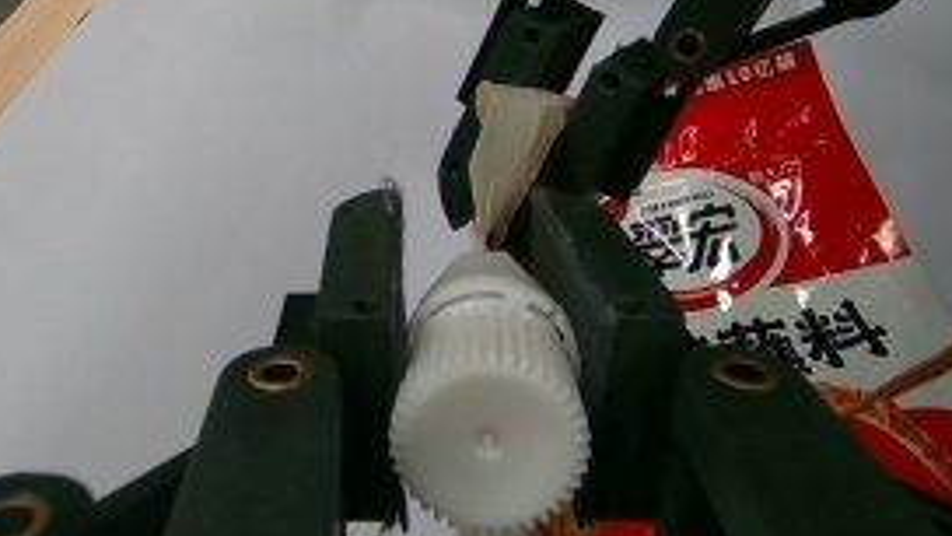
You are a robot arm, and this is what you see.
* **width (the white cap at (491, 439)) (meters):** 0.018
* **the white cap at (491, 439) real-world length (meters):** 0.033
